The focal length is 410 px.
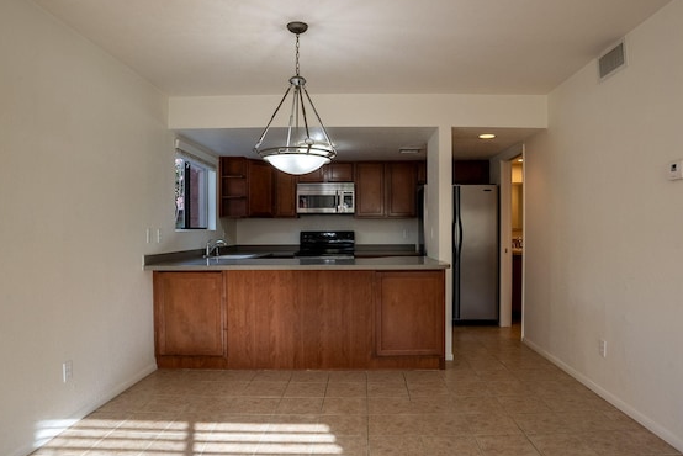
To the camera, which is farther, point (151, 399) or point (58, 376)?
point (151, 399)

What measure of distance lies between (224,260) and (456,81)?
8.54 feet

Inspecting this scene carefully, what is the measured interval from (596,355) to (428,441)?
58.3 inches

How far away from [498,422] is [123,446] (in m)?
2.14

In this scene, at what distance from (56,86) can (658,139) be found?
11.4 ft

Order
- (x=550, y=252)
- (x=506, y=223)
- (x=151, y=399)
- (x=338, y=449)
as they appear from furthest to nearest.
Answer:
(x=506, y=223)
(x=550, y=252)
(x=151, y=399)
(x=338, y=449)

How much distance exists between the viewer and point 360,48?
2.74m

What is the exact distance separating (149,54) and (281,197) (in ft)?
9.35

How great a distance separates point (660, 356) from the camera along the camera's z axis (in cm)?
219

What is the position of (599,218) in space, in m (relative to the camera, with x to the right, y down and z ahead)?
(1.80, -0.06, 2.76)

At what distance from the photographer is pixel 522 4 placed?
2.16 meters

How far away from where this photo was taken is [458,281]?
489 cm

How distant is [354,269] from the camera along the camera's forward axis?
3.36m

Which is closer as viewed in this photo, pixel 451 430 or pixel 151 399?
pixel 451 430

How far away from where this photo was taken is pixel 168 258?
3776 millimetres

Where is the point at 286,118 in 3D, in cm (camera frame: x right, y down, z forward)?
(-49, -99, 373)

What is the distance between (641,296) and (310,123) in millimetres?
2885

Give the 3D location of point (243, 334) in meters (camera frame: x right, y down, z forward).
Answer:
(-0.83, 0.90, 3.48)

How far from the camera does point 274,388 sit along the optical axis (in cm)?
304

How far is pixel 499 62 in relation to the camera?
2923 mm

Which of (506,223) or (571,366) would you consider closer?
(571,366)

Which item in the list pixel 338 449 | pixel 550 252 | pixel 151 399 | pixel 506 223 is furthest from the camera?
pixel 506 223

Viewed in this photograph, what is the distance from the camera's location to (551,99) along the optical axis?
139 inches
